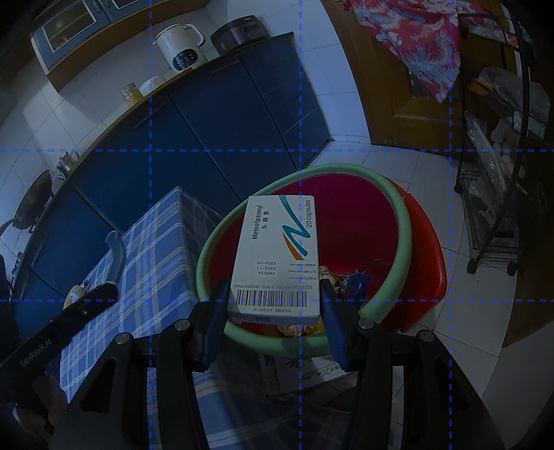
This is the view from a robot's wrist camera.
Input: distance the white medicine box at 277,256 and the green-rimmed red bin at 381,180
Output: 16.0 centimetres
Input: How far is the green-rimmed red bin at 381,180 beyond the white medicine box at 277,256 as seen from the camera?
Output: 8.8 centimetres
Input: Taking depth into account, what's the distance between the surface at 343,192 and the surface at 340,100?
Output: 105.7 centimetres
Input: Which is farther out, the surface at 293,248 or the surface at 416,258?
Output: the surface at 416,258
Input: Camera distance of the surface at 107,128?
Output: 48.8 centimetres
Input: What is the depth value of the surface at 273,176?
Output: 107.8 centimetres
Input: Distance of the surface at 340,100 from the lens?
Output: 103.0 centimetres
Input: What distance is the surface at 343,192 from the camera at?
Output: 28.7 centimetres
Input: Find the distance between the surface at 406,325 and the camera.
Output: 24.2 centimetres
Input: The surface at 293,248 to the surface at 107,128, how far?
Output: 76.6 centimetres
